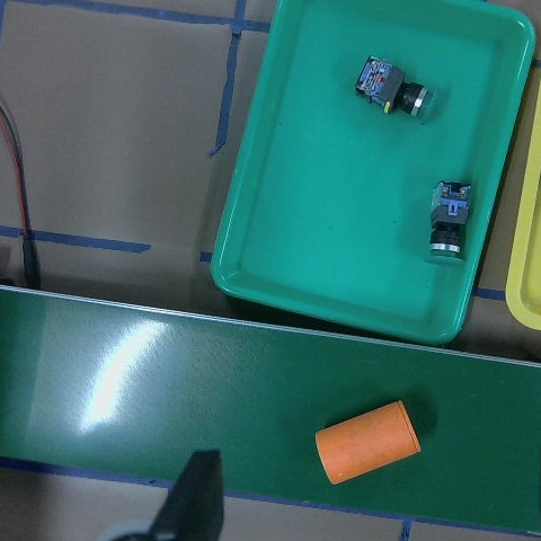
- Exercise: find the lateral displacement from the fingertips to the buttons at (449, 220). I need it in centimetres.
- Estimate: 9.1 cm to the right.
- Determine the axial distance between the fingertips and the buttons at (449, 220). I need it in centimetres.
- That'd be 34.1 cm.
